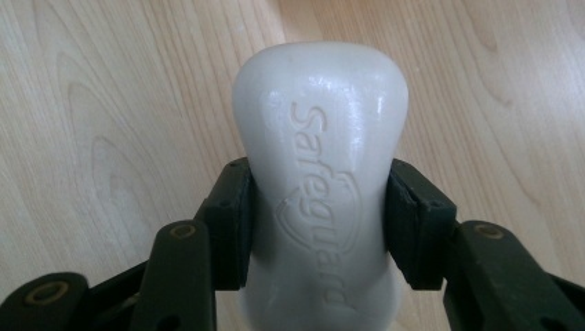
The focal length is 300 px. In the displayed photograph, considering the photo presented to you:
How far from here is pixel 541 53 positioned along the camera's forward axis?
174mm

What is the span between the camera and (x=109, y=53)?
0.152 meters

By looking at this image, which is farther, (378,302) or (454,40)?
(454,40)

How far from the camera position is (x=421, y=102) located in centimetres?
16.9

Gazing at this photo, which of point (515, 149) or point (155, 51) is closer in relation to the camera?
point (155, 51)

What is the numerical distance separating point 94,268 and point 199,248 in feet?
0.441

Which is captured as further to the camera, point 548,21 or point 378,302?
point 548,21

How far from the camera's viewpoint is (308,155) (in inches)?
2.75

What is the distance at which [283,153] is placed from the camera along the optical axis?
7.0 cm

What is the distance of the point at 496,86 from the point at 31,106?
9.90 inches

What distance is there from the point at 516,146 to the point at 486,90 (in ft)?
0.127

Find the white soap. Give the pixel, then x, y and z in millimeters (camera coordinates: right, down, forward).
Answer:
(320, 179), at (7, 3, 71)

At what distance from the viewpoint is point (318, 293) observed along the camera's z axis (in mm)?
74

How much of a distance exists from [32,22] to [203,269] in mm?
170

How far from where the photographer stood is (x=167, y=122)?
15.7 centimetres

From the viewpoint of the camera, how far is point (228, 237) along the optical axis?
6.8 centimetres

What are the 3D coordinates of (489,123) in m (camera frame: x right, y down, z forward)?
(0.115, -0.024, 0.174)

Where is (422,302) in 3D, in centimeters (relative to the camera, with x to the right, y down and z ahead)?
(7.8, 8.2, 17.7)
